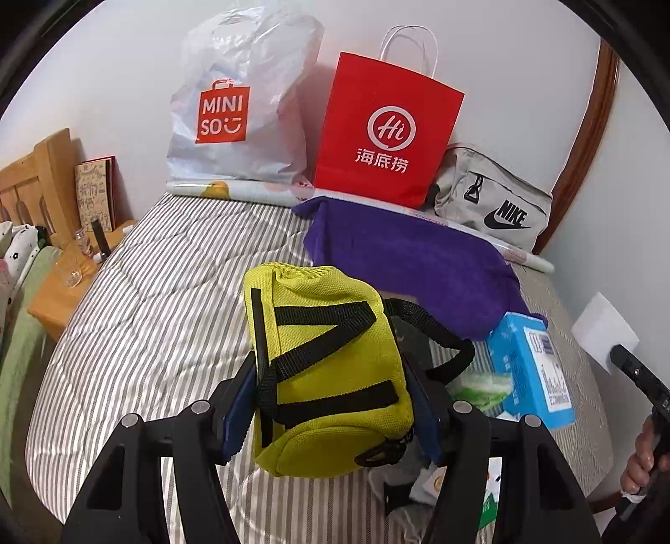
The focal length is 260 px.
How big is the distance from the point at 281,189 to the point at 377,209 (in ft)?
0.52

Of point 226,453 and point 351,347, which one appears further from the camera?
point 351,347

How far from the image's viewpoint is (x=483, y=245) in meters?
0.42

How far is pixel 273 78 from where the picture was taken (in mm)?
269

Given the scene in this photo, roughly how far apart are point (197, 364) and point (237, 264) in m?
0.14

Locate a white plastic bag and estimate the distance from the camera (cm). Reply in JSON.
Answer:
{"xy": [239, 109], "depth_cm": 28.7}

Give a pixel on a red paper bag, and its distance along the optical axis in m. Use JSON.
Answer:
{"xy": [385, 134], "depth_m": 0.379}

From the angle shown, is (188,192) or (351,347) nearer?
(351,347)

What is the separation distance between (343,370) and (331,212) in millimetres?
308

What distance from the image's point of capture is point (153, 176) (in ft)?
1.62

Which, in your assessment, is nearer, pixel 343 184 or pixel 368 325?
pixel 368 325

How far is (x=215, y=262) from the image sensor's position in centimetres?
29.7

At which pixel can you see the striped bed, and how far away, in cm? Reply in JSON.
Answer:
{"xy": [147, 293], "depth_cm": 24.1}

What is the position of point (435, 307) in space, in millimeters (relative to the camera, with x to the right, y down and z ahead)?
(136, 22, 315)

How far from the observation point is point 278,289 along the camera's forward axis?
0.12 meters

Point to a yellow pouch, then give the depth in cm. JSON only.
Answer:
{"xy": [327, 368], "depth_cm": 10.3}

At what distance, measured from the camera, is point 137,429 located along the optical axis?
55 millimetres

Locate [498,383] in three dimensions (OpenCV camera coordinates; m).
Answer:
(0.159, 0.089, 0.195)

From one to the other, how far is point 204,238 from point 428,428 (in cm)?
34.5

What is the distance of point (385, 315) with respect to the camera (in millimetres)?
125

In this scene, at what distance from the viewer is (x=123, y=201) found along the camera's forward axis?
52.6 cm
